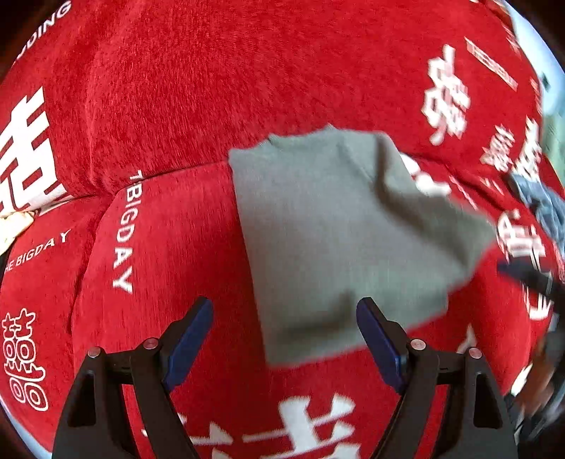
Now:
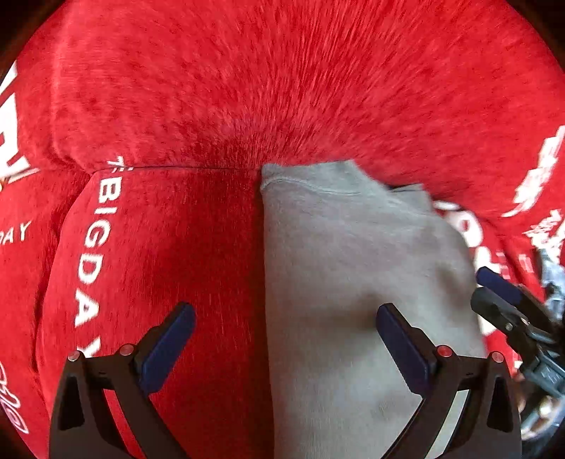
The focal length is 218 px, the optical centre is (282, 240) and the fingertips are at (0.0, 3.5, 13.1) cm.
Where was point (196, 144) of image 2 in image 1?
[186, 149]
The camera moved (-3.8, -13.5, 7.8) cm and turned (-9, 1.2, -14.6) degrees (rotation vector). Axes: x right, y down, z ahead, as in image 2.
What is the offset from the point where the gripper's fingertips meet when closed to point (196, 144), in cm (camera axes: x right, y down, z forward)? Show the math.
Match in image 1: (186, 149)
Lens distortion: too large to triangulate
Depth by eye: about 15.9 cm
Right of the camera: about -7.2 cm
Down from the camera: about -7.9 cm
From the fingertips = (right, down, depth) - fingertips = (-7.2, -7.9, 15.9) - (0.0, 3.5, 13.1) = (-7.2, -11.4, 2.8) cm
If I closed now, would that point be between the fingertips? no
